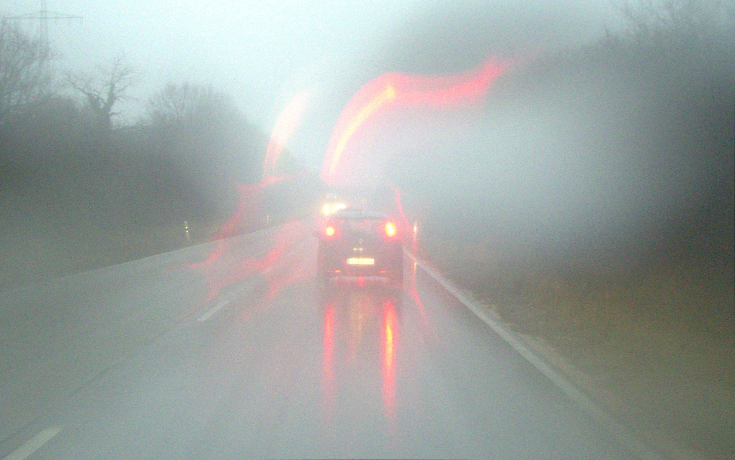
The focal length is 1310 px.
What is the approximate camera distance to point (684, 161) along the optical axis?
26.9 meters

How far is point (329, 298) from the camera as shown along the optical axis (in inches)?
958

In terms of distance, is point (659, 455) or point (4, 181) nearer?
point (659, 455)

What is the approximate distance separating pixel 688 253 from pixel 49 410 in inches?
665

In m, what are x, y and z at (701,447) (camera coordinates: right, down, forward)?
(2.22, 1.45, 8.66)

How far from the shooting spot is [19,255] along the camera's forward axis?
35196 millimetres

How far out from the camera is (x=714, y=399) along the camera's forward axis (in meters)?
10.2

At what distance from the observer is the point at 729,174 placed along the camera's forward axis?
2414cm

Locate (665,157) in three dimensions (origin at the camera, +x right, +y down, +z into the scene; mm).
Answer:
(6213, -1389, 27107)

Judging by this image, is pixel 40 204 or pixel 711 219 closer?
pixel 711 219

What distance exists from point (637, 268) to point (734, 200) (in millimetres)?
7349

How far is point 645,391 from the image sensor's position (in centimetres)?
1105

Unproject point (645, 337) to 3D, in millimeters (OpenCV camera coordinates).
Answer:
(3230, 1285, 15131)

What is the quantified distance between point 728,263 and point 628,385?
12937 mm

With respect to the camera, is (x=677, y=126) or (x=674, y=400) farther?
(x=677, y=126)

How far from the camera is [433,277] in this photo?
24.4 m

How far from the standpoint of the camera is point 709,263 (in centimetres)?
2380

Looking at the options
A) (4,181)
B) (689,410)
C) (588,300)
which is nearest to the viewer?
(689,410)

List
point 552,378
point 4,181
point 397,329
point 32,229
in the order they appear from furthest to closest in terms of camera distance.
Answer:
point 32,229 > point 4,181 > point 397,329 > point 552,378

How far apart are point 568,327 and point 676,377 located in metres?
4.14

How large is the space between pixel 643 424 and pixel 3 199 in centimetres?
3025

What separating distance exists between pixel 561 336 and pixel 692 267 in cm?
934

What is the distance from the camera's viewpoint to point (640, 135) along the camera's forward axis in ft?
89.4
